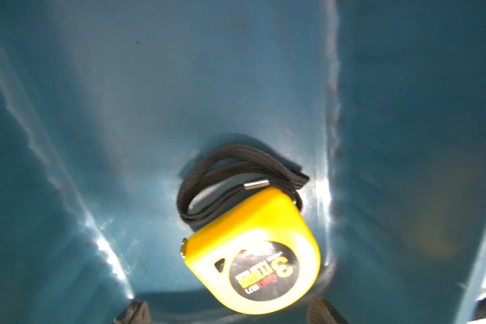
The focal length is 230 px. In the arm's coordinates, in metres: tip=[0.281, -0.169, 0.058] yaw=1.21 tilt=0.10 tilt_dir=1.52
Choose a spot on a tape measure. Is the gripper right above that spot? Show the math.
Tape measure: pixel (252, 252)
Spot straight below the gripper: (217, 281)
Offset right in the image: about 0.017 m
Offset up in the image: about 0.015 m
Image right, in the arm's axes = (cos(yaw), sin(yaw)) = (cos(1.21), sin(1.21)) = (0.353, 0.936)
Image up, in the arm's axes = (-sin(yaw), cos(yaw)) = (-0.936, 0.353)
Move = offset right * image right + offset up * image up = 0.017 * (0.353, 0.936) + 0.015 * (-0.936, 0.353) = (-0.008, 0.021) m
Goal = tip + move = (0.281, -0.169) + (-0.008, 0.021) = (0.273, -0.148) m
Distance to move = sqrt((-0.008)^2 + 0.021^2) = 0.022 m
Lined up (within 0.02 m)? 0.022 >= 0.02, so no
